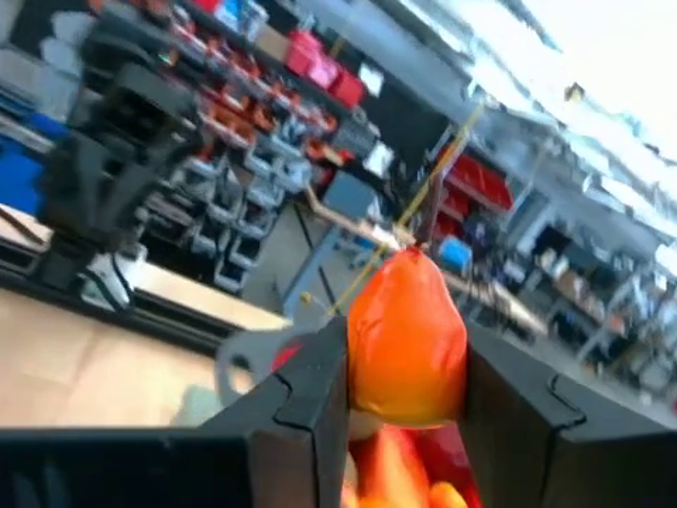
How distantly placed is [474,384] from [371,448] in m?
0.240

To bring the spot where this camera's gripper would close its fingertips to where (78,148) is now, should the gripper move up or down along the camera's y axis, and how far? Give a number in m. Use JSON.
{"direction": "up", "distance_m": 0.096}

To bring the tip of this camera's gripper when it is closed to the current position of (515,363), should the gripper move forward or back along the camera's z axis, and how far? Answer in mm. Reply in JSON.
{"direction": "back", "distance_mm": 32}

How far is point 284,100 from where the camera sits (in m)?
2.192

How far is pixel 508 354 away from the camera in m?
0.080

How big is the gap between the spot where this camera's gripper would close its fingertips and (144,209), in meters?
0.353

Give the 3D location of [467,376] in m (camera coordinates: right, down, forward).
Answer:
(0.025, 0.023, 0.086)

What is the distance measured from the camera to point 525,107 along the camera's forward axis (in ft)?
16.810

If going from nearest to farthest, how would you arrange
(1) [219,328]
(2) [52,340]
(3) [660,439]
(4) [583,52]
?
(3) [660,439] < (2) [52,340] < (1) [219,328] < (4) [583,52]

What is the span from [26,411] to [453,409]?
18.37 inches

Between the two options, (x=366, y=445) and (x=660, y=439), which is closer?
(x=660, y=439)

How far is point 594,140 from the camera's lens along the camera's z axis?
16.521ft

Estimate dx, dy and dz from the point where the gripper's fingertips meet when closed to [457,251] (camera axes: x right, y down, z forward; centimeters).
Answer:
(74.1, -3.3, 273.7)

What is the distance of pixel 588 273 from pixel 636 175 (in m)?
1.312

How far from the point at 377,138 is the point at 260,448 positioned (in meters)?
5.338

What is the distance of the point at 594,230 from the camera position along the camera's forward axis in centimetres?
560.9

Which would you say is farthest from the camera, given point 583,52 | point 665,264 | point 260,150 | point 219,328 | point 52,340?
point 665,264

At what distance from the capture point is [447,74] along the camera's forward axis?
16.441ft

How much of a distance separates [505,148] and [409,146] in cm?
117.2

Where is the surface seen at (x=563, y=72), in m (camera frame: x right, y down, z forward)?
(2.328, -1.875, 4.591)

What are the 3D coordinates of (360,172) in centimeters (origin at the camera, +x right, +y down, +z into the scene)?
(11.7, -42.7, 238.9)

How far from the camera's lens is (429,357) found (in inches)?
3.45

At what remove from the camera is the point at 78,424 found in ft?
1.433

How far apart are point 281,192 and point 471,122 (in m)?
3.646

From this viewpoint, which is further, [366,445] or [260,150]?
[260,150]

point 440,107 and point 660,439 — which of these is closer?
point 660,439

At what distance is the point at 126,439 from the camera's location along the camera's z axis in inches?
1.36
